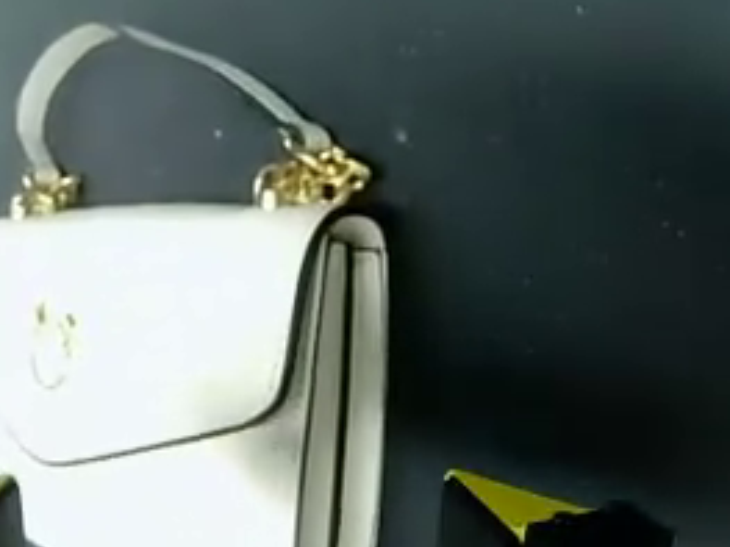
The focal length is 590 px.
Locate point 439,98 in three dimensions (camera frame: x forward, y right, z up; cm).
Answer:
(18.1, 2.5, 5.5)

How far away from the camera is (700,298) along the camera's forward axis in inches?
5.73

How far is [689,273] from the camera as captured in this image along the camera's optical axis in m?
0.147

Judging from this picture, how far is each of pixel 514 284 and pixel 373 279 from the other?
0.043m

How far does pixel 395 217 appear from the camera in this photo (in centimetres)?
18.8

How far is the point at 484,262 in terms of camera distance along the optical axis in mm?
175

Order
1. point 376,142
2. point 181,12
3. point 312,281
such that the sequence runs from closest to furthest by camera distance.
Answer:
1. point 312,281
2. point 376,142
3. point 181,12

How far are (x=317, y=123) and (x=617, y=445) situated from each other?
143mm

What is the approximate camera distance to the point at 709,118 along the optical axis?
0.144 metres

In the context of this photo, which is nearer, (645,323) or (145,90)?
(645,323)

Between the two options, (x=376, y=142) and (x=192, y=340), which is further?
(x=376, y=142)

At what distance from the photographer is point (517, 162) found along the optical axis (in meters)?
0.170

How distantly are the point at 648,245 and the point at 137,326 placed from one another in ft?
0.492

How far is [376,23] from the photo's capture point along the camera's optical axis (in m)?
0.191

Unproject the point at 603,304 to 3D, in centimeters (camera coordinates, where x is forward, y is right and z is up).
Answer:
(15.9, 6.9, -0.9)

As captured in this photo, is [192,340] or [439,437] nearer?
[192,340]

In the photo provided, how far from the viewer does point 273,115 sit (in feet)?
0.678

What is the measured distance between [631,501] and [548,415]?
0.038m

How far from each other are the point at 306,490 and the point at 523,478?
6.7 cm

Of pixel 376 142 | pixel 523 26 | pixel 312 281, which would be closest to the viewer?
pixel 312 281

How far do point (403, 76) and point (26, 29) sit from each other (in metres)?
0.252

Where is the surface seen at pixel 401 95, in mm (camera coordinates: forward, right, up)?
(187, 13, 58)

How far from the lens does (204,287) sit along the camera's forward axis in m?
0.154
